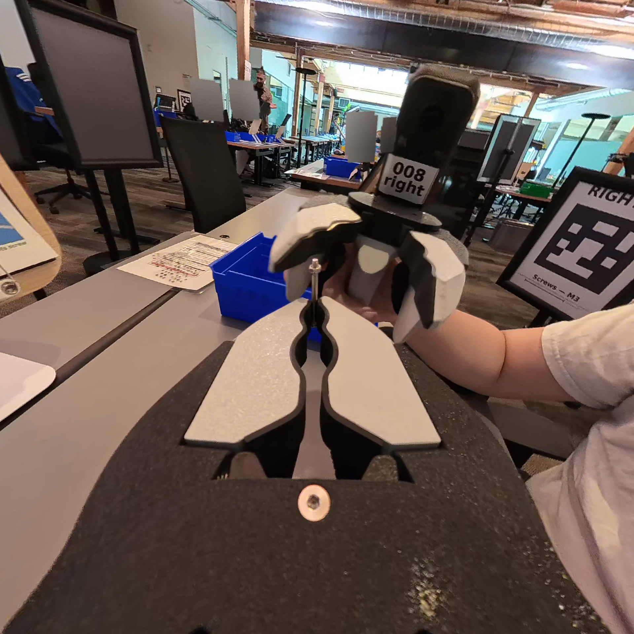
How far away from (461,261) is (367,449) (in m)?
0.123

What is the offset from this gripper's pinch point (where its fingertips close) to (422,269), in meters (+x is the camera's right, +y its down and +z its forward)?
(0.055, -0.016, -0.008)

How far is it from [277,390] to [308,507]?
0.102 feet

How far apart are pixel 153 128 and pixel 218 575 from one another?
1.067 m

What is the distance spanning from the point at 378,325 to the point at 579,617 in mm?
468

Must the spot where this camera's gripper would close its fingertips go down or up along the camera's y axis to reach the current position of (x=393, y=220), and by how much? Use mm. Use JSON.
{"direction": "up", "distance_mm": 59}

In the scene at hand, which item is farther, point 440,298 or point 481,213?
point 481,213

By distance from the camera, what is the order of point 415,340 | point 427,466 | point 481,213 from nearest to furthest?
point 427,466
point 415,340
point 481,213

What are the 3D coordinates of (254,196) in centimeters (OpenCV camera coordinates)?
(-95.4, -183.4, 405.4)

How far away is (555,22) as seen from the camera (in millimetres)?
3835

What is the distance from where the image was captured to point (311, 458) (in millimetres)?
305

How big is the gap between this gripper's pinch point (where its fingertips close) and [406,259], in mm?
66

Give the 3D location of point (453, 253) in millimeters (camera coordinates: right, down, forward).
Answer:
(80, -37, 155)

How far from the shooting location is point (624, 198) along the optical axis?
535 mm

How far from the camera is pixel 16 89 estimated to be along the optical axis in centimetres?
229.9

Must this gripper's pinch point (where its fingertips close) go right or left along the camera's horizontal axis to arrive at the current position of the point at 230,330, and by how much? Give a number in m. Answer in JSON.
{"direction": "left", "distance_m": 0.149}

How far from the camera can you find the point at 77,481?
252 millimetres

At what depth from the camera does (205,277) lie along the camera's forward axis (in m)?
0.594

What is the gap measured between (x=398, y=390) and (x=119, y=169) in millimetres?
986

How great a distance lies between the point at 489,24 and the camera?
3.970 m

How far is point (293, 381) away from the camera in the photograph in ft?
0.262

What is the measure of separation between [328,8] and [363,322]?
6.370 metres

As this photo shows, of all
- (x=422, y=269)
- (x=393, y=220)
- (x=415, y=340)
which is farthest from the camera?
(x=415, y=340)

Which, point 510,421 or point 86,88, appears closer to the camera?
point 510,421

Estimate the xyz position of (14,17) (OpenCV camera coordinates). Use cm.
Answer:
(-358.2, -355.1, 315.2)

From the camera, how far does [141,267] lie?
1.939ft

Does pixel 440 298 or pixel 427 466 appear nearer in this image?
pixel 427 466
